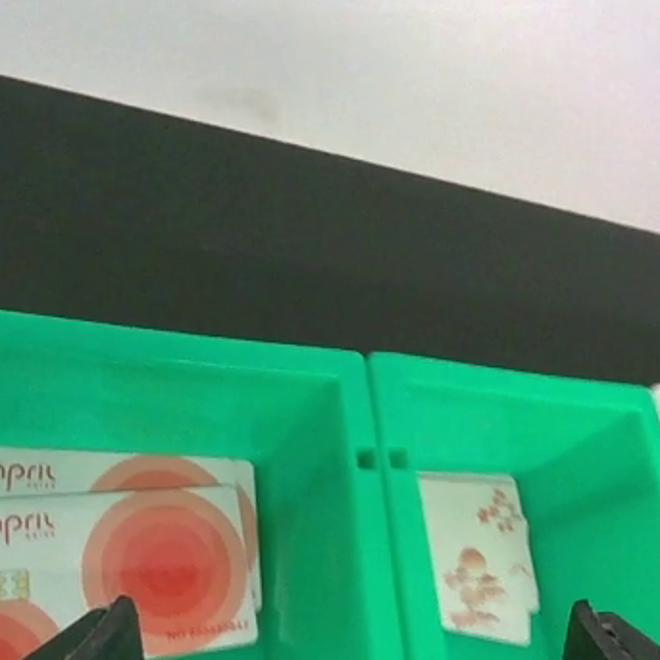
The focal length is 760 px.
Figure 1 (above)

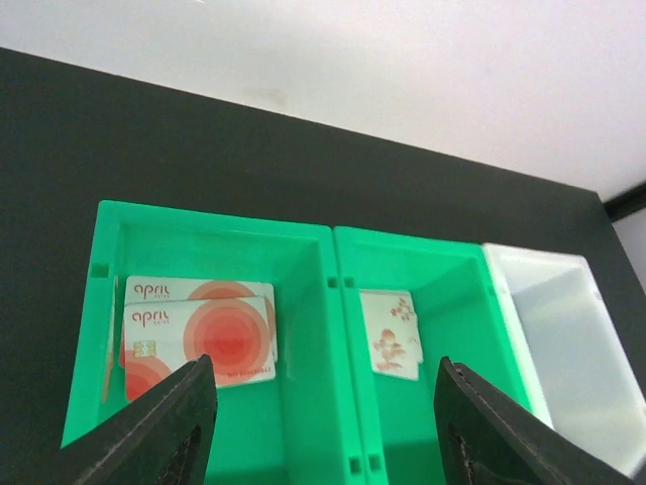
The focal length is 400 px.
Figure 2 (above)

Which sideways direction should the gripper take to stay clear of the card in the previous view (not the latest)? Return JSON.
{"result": "right"}
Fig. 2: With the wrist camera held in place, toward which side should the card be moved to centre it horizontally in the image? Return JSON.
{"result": "right"}
